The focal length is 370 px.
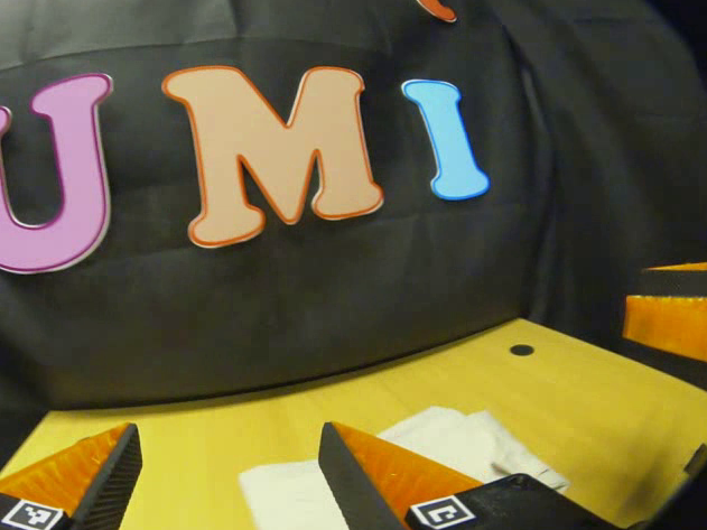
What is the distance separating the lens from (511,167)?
0.790 m

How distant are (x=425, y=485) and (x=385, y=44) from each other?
79.4 cm

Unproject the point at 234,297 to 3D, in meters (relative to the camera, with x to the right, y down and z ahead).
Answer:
(-0.189, 0.060, 0.549)

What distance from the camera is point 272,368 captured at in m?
0.620

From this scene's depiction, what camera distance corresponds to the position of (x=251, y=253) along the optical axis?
0.548 meters

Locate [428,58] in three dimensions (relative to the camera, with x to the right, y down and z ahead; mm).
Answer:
(211, -503, 670)

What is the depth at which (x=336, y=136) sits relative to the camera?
1.900 ft

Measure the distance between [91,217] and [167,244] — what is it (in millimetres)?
125

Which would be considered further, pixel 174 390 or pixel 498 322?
pixel 498 322

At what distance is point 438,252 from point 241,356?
0.428m

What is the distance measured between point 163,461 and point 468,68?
1.144 metres

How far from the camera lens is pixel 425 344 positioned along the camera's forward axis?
2.552ft

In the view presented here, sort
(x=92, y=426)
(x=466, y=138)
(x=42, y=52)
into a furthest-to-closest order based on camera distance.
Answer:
(x=466, y=138) > (x=92, y=426) > (x=42, y=52)

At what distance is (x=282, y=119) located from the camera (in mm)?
536

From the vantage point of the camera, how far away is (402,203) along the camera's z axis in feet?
2.112

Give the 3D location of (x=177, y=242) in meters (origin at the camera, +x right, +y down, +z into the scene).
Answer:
(-0.258, -0.040, 0.484)

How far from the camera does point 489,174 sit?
2.466ft

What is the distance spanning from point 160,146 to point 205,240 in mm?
179

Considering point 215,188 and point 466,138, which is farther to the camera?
point 466,138

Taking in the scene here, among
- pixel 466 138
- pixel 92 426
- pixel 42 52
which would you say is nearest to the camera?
pixel 42 52

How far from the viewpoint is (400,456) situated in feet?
0.355

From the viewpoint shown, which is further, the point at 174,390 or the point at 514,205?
the point at 514,205

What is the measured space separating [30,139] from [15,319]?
1.081ft
